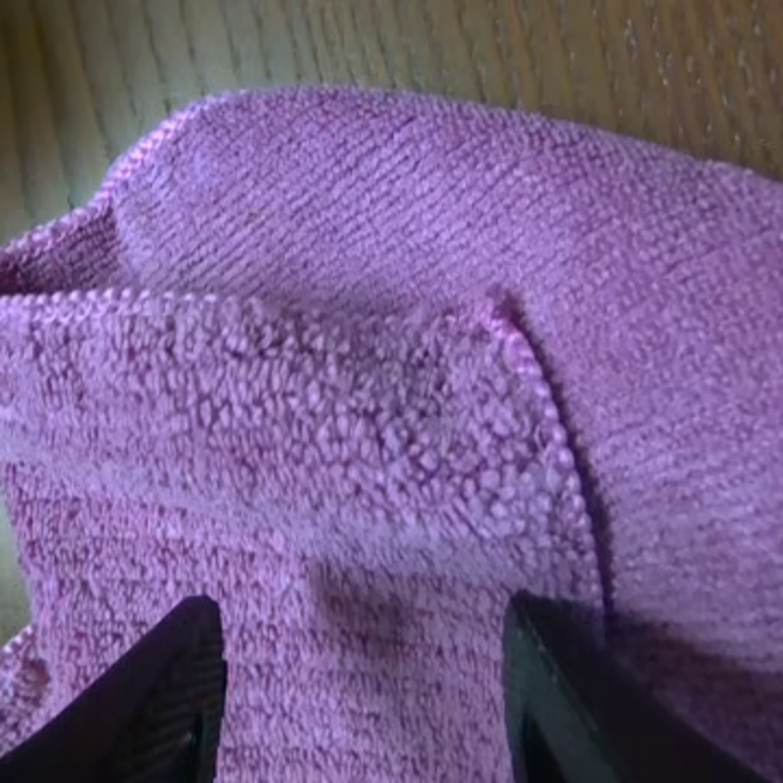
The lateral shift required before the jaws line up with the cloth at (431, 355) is 1 cm to the right.
